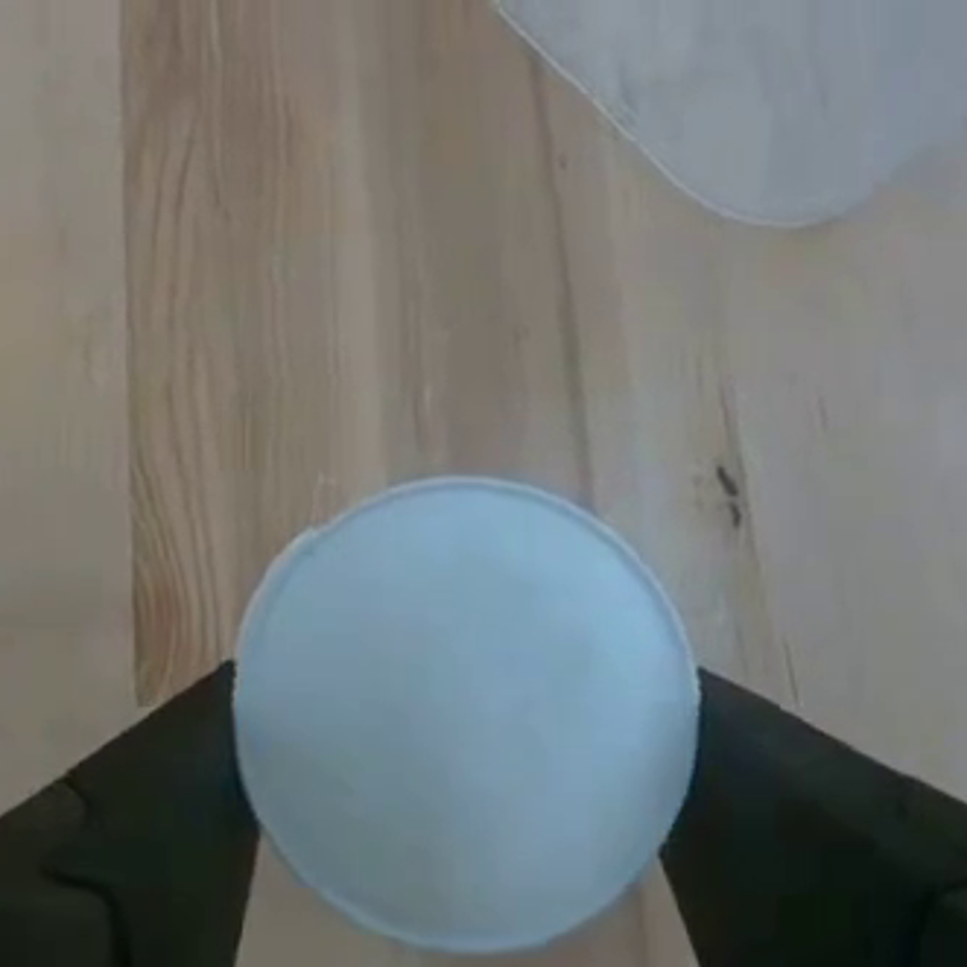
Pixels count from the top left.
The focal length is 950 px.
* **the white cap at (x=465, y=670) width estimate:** 4 cm
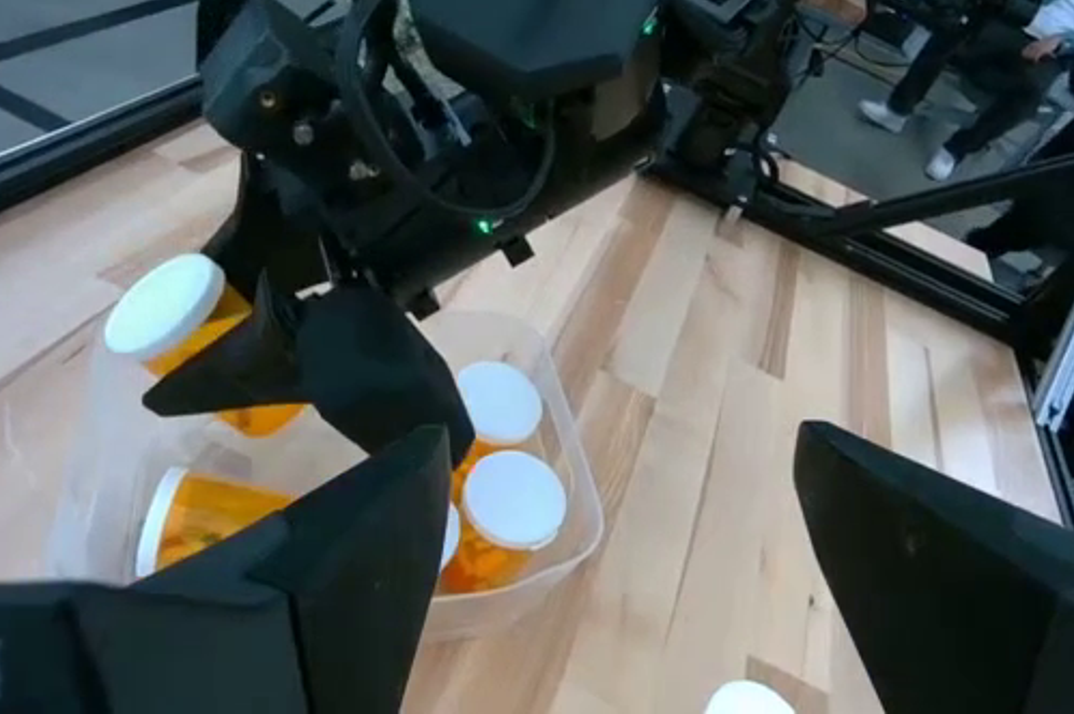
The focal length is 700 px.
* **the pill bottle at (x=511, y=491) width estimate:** 4 cm
